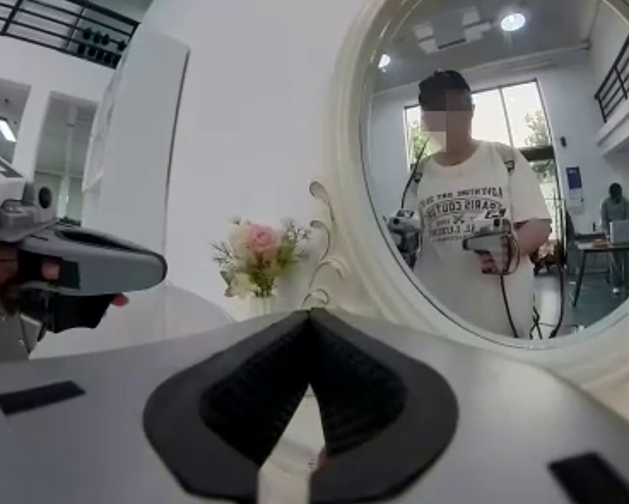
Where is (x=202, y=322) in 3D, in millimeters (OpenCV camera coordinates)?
(-312, 208, 719)

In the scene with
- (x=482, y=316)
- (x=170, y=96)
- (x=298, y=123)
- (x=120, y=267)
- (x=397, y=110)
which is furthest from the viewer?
(x=170, y=96)

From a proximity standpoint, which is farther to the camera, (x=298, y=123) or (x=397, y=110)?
(x=298, y=123)

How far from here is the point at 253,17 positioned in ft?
1.83

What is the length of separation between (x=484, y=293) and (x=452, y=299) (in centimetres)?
4.2

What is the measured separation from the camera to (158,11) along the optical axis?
62.30 inches

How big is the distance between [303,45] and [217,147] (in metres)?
0.38

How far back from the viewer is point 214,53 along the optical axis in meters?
0.71

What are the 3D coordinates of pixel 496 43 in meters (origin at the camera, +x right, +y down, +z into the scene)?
(0.279, -0.288, 0.253)

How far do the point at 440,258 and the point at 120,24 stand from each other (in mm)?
4462

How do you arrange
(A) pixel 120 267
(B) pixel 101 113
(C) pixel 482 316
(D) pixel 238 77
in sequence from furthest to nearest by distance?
(B) pixel 101 113, (D) pixel 238 77, (C) pixel 482 316, (A) pixel 120 267

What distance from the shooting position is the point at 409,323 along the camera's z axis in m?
0.33

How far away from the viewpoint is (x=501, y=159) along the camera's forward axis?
286mm

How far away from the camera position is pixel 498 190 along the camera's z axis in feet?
0.96

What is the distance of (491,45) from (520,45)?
44mm

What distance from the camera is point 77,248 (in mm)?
141

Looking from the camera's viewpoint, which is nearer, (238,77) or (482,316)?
(482,316)

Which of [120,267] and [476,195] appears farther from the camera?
[476,195]

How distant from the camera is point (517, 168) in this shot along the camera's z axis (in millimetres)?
277

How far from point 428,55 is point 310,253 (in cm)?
37.9

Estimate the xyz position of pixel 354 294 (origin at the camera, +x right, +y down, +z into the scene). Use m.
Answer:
(0.058, 0.063, 0.384)

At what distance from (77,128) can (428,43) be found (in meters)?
4.94

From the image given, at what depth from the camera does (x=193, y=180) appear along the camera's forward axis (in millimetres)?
776
